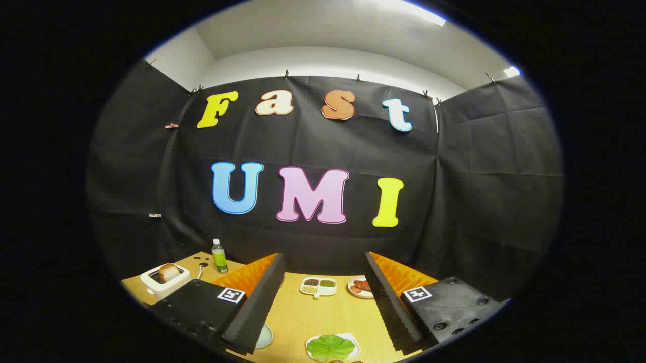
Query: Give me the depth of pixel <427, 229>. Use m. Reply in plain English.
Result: Along the camera's viewing axis, pixel <427, 229> is 0.885 metres out.
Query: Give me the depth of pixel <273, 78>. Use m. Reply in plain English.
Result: Along the camera's viewing axis, pixel <273, 78> is 0.884 metres out.
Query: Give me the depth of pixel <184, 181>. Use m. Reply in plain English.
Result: Along the camera's viewing axis, pixel <184, 181> is 0.783 metres out.
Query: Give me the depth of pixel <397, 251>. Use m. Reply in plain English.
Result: Along the camera's viewing axis, pixel <397, 251> is 0.864 metres out.
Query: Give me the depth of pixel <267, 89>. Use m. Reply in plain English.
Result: Along the camera's viewing axis, pixel <267, 89> is 0.874 metres out.
